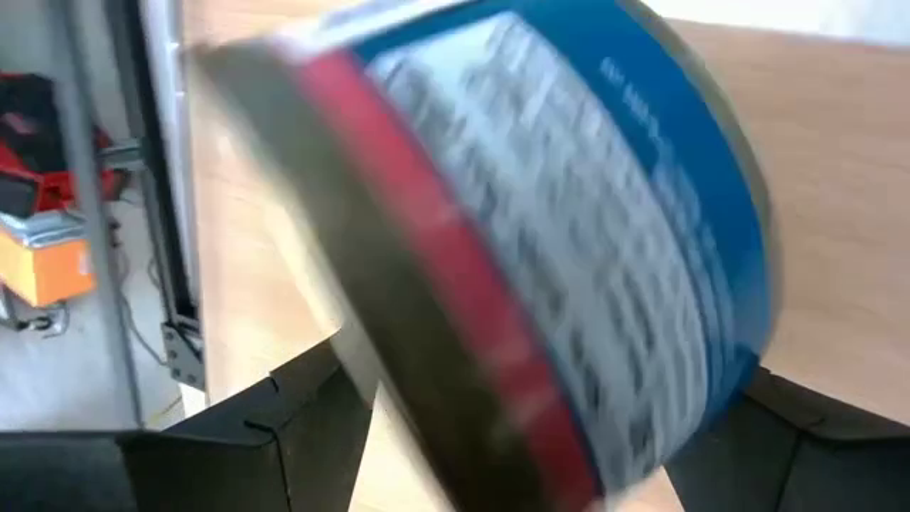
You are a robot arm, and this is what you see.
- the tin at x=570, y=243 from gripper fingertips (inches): 2.4
